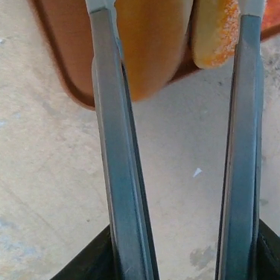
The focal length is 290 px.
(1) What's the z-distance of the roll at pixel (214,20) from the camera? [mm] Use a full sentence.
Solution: The distance from the camera to the roll at pixel (214,20) is 217 mm.
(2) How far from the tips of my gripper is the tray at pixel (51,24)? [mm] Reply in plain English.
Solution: Distance from the fingertips to the tray at pixel (51,24): 163 mm.
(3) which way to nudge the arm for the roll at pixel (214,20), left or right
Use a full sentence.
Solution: The roll at pixel (214,20) is positioned to the gripper's right.
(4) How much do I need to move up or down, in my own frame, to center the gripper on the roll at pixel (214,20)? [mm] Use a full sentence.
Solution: The up/down move of the end effector in its own frame that lines it up with the roll at pixel (214,20) is 47 mm up.
